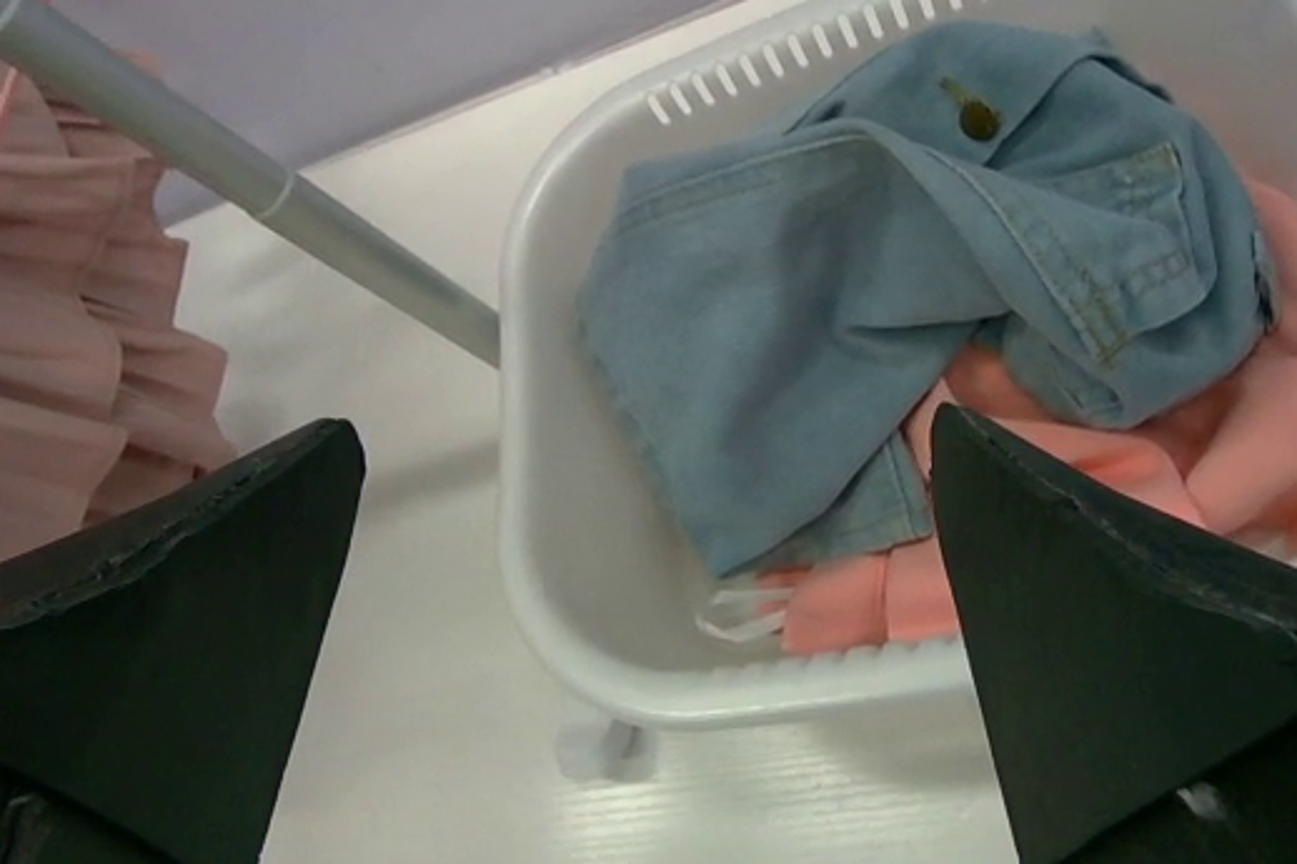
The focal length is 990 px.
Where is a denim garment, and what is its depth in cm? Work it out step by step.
Position in the image: (789, 279)
Opposite edges: (623, 423), (1218, 147)
Span in pixels = √((1218 - 623)² + (423 - 147)²) = 656 px
Real span ≈ 26.3 cm
Depth = focal length · real span / span in pixels = 990 · 26.3 / 656 = 39.7 cm
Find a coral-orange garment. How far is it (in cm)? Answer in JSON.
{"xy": [1253, 459], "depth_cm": 33.4}
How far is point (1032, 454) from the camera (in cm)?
12.0
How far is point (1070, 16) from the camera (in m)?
0.420
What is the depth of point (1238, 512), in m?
0.334
